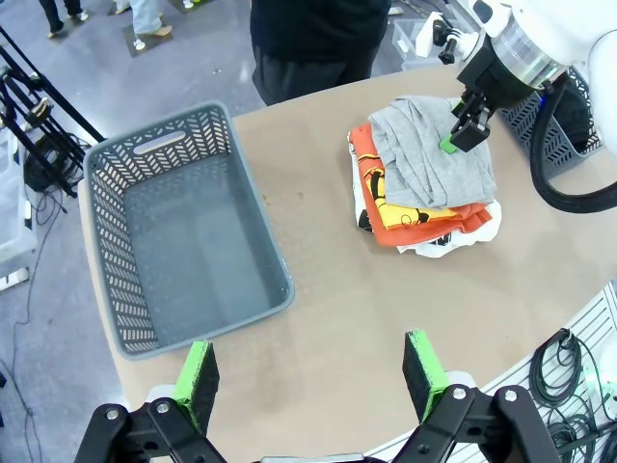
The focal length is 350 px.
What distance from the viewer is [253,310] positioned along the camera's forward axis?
1.626ft

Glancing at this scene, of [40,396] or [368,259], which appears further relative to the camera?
[40,396]

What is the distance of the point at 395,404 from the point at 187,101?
1675mm

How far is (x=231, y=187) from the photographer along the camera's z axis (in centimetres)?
55.1

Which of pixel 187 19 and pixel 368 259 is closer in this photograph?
pixel 368 259

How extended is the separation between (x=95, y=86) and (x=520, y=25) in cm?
214.3

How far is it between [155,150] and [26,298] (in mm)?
1448

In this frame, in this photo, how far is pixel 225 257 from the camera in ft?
1.70

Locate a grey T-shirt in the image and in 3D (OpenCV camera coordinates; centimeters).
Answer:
[429,154], at (16.8, -10.5, 44.5)

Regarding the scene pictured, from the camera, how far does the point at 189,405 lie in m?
0.10

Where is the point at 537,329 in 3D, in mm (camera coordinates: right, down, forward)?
(408, 171, 502)

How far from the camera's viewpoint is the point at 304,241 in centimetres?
53.2

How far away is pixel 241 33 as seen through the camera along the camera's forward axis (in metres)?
1.82

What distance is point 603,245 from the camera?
0.56 meters

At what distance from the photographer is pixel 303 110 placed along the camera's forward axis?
608 millimetres

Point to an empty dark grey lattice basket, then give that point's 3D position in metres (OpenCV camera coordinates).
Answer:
(111, 154), at (-0.288, -0.115, 0.452)

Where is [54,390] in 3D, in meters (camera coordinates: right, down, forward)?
(-1.136, 0.713, 1.162)

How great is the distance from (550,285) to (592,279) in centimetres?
13.3

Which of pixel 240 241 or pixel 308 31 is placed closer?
pixel 240 241
